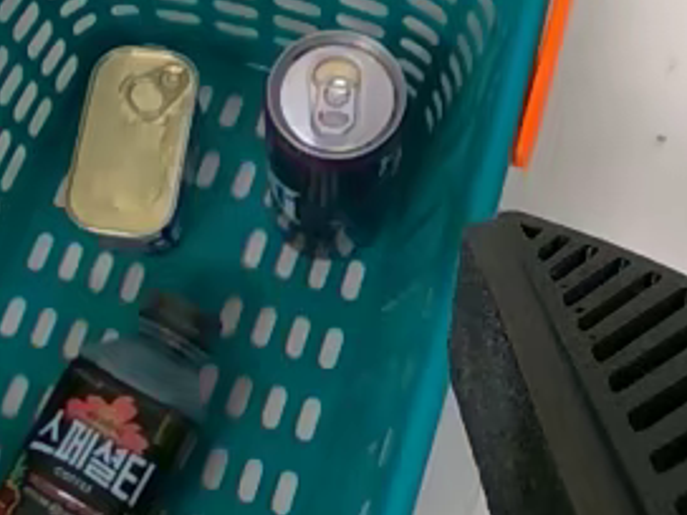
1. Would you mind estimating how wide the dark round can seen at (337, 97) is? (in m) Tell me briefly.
Probably around 0.053 metres.
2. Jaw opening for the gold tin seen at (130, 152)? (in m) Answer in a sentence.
I'd estimate 0.054 metres.
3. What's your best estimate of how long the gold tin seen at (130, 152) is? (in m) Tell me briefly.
Roughly 0.104 metres at its longest.
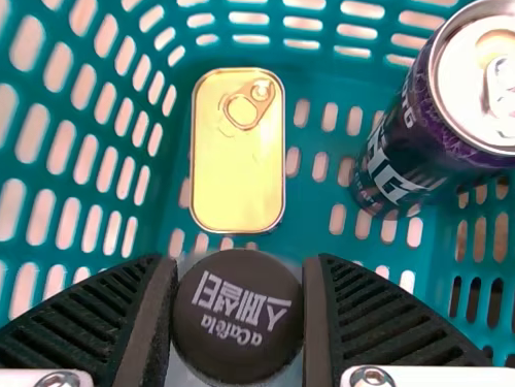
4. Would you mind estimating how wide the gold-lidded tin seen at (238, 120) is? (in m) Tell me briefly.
Probably around 0.055 metres.
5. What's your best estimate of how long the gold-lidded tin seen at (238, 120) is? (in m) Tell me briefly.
Roughly 0.101 metres at its longest.
